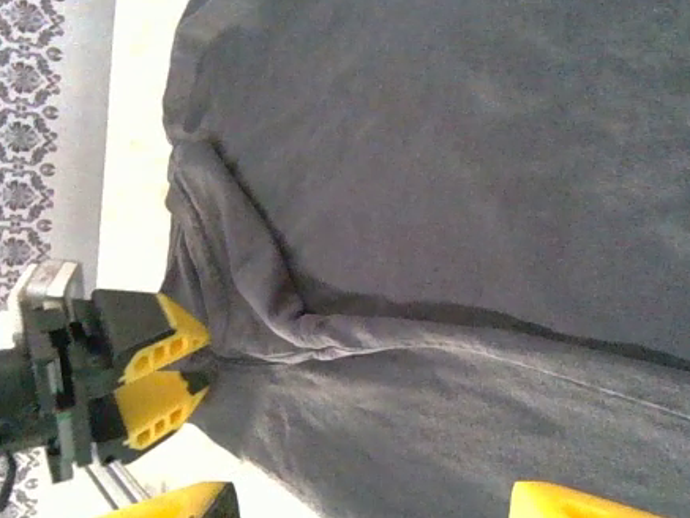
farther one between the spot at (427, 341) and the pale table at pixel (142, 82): the pale table at pixel (142, 82)
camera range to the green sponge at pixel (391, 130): green sponge not found
